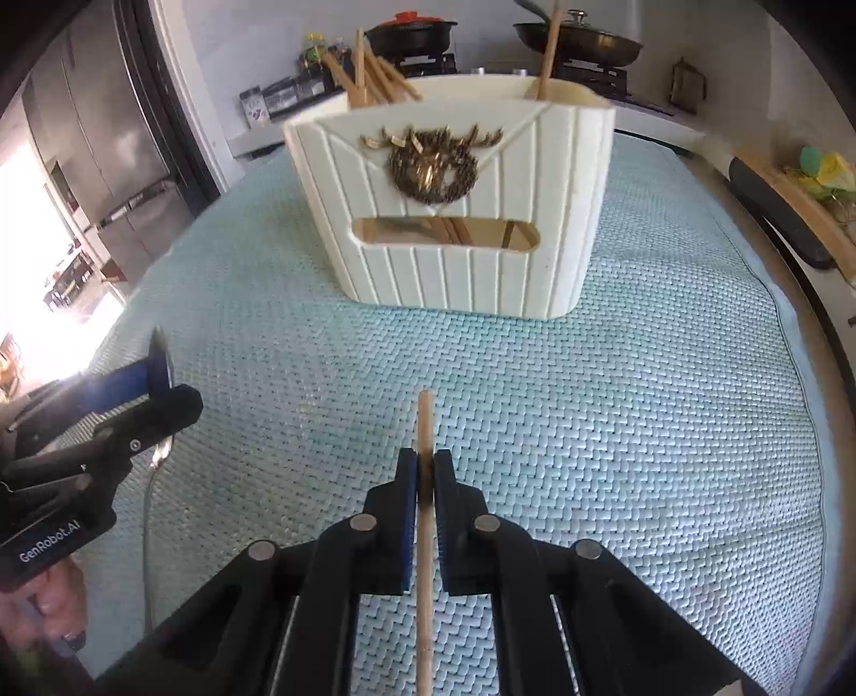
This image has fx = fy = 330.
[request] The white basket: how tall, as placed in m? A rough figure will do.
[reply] 0.12 metres
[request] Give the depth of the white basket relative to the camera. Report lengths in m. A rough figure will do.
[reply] 0.11 metres
